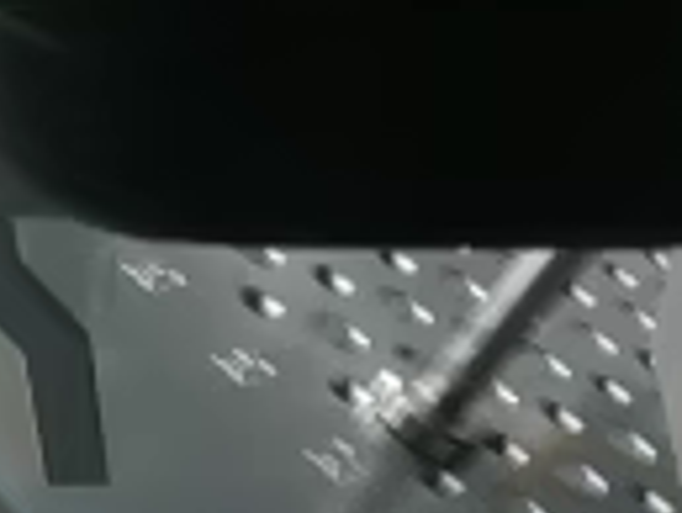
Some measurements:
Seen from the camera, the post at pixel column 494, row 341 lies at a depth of 23cm.
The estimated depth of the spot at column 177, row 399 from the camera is 21cm.
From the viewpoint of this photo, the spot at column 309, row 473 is 22cm away.
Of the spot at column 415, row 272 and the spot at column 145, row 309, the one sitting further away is the spot at column 415, row 272.
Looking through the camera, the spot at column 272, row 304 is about 25cm away.
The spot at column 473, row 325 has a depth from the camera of 23cm.
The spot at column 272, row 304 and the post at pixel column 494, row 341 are 4cm apart.
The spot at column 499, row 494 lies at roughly 24cm from the camera.
